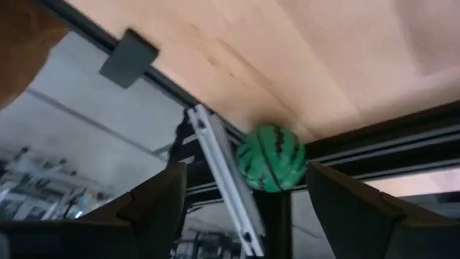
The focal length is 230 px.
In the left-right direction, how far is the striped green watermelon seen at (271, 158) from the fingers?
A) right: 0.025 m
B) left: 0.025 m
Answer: A)
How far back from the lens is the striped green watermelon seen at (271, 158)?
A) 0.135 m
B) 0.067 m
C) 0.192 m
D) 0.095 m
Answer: C)
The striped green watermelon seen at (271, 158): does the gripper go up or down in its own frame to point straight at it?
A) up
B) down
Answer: B)
